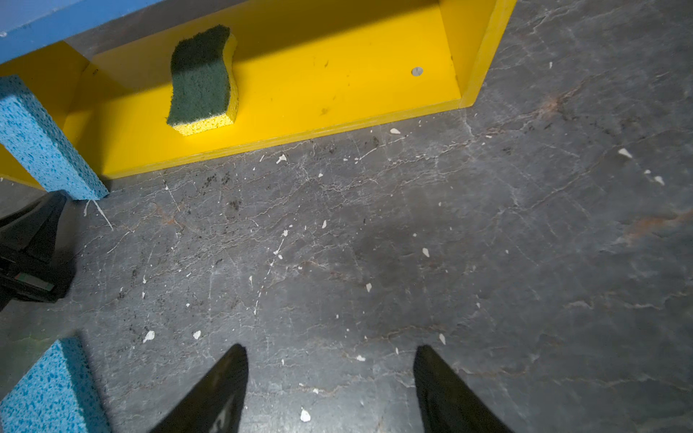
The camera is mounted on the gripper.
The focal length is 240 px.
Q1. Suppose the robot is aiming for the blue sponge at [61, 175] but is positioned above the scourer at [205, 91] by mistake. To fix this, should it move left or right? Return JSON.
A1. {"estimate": "left"}

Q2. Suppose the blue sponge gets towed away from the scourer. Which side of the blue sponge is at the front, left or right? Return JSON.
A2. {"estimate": "left"}

